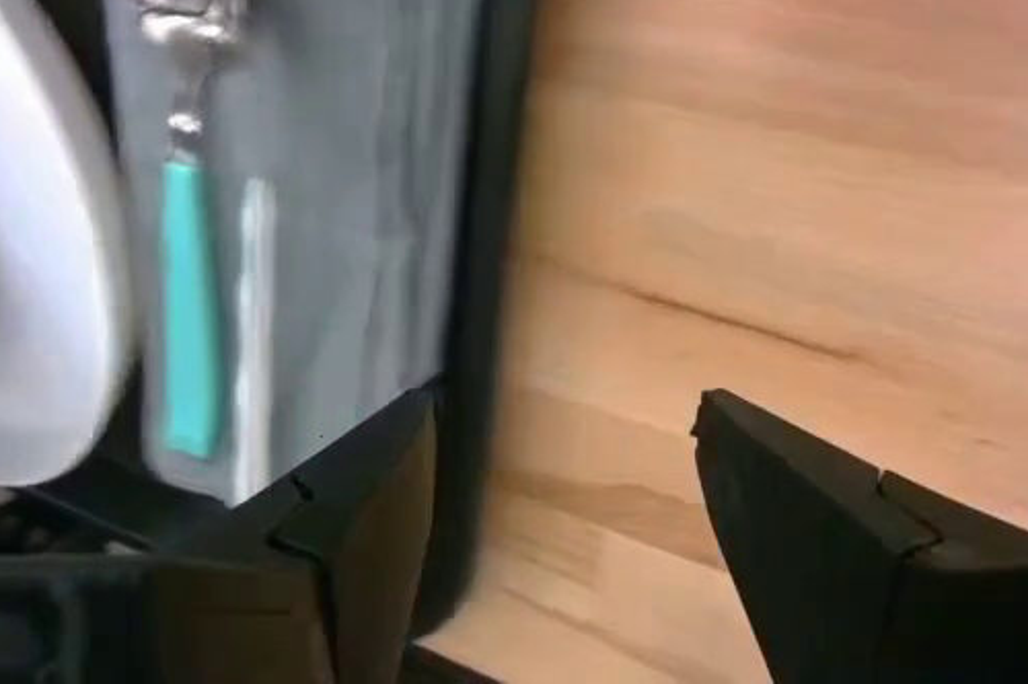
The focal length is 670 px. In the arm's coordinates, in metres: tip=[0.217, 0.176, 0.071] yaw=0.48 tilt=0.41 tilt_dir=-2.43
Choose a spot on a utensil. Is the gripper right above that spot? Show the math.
Utensil: at (192, 305)
Spot straight below the gripper: (677, 260)
Gap right in the picture: about -0.159 m
Gap up in the picture: about -0.032 m
Picture right, in the arm's axes = (cos(yaw), sin(yaw)) = (cos(0.48), sin(0.48)) = (0.887, 0.462)
Picture up, in the arm's axes = (-sin(yaw), cos(yaw)) = (-0.462, 0.887)
Move = gap right * picture right + gap up * picture up = -0.159 * (0.887, 0.462) + (-0.032) * (-0.462, 0.887) = (-0.126, -0.102) m
Target = tip + move = (0.217, 0.176) + (-0.126, -0.102) = (0.091, 0.074) m
Length of the move = sqrt((-0.126)^2 + (-0.102)^2) = 0.162 m
Lined up (within 0.02 m)? 0.162 >= 0.02, so no
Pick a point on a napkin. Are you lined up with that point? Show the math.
Napkin: at (346, 190)
Spot straight below the gripper: (677, 260)
Gap right in the picture: about -0.092 m
Gap up in the picture: about 0.013 m
Picture right, in the arm's axes = (cos(yaw), sin(yaw)) = (cos(0.48), sin(0.48)) = (0.887, 0.462)
Picture up, in the arm's axes = (-sin(yaw), cos(yaw)) = (-0.462, 0.887)
Move = gap right * picture right + gap up * picture up = -0.092 * (0.887, 0.462) + 0.013 * (-0.462, 0.887) = (-0.088, -0.031) m
Target = tip + move = (0.217, 0.176) + (-0.088, -0.031) = (0.129, 0.145) m
Length of the move = sqrt((-0.088)^2 + (-0.031)^2) = 0.093 m
Lined up (within 0.02 m)? 0.093 >= 0.02, so no
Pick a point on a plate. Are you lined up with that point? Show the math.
Plate: at (5, 253)
Spot straight below the gripper: (677, 260)
Gap right in the picture: about -0.263 m
Gap up in the picture: about -0.030 m
Picture right, in the arm's axes = (cos(yaw), sin(yaw)) = (cos(0.48), sin(0.48)) = (0.887, 0.462)
Picture up, in the arm's axes = (-sin(yaw), cos(yaw)) = (-0.462, 0.887)
Move = gap right * picture right + gap up * picture up = -0.263 * (0.887, 0.462) + (-0.030) * (-0.462, 0.887) = (-0.219, -0.148) m
Target = tip + move = (0.217, 0.176) + (-0.219, -0.148) = (-0.002, 0.028) m
Length of the move = sqrt((-0.219)^2 + (-0.148)^2) = 0.264 m
Lined up (within 0.02 m)? 0.264 >= 0.02, so no
